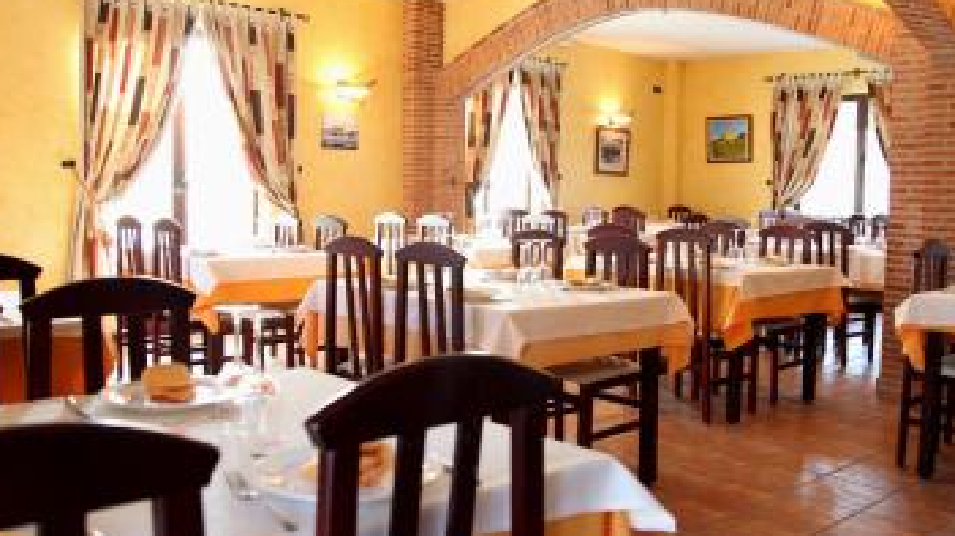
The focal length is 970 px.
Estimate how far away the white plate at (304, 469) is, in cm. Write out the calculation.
Edge pixels: (259, 489), (449, 460)
True size ~ 30.8 cm
Apparent size = sqrt((449 - 259)**2 + (489 - 460)**2) = 192 px
Depth = focal length * true size / apparent size = 970 * 30.8 / 192 = 155.6 cm
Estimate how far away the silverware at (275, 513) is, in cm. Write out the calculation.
Edge pixels: (223, 471), (292, 532)
True size ~ 14.3 cm
Apparent size = sqrt((292 - 223)**2 + (532 - 471)**2) = 92 px
Depth = focal length * true size / apparent size = 970 * 14.3 / 92 = 150.8 cm
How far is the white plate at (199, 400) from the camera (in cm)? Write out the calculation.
Edge pixels: (99, 400), (233, 395)
True size ~ 28.2 cm
Apparent size = sqrt((233 - 99)**2 + (400 - 395)**2) = 134 px
Depth = focal length * true size / apparent size = 970 * 28.2 / 134 = 204.1 cm
